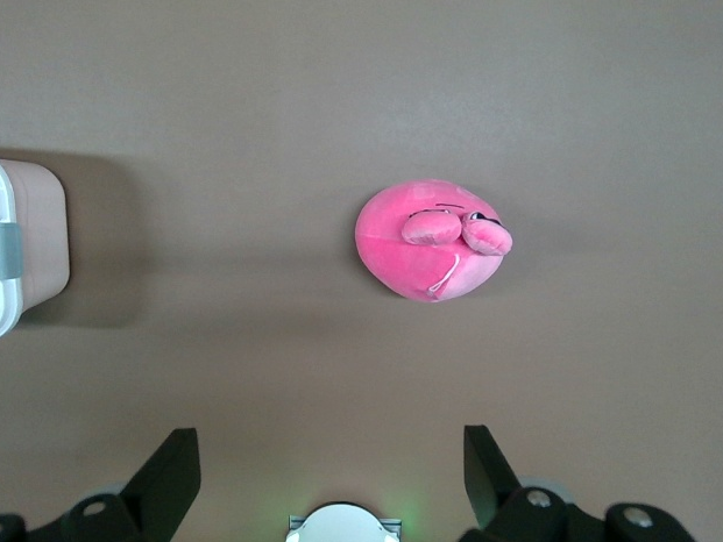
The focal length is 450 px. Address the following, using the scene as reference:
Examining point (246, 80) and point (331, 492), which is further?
point (331, 492)

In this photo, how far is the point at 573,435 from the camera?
0.70m

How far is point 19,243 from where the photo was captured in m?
0.54

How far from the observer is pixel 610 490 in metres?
0.72

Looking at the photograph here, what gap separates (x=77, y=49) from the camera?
608 millimetres

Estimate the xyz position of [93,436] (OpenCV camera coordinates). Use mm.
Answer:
(-438, 271, 729)

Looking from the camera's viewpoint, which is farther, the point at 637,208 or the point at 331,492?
the point at 331,492

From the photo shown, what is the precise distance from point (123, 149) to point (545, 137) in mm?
588

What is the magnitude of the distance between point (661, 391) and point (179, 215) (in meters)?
0.77

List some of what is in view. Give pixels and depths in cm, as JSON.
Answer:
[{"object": "box", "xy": [27, 241], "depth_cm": 55.7}, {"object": "toy", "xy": [430, 241], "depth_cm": 45.7}]

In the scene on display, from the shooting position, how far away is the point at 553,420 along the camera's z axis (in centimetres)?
69.5

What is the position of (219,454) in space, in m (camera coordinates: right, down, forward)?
(-0.231, 0.298, 0.727)

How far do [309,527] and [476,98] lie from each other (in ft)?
2.30

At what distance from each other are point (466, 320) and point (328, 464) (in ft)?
1.06

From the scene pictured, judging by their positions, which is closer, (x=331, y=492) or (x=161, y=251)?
(x=161, y=251)

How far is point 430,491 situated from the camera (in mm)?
728

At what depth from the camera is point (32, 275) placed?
1.889 ft

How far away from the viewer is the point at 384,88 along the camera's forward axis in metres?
0.61
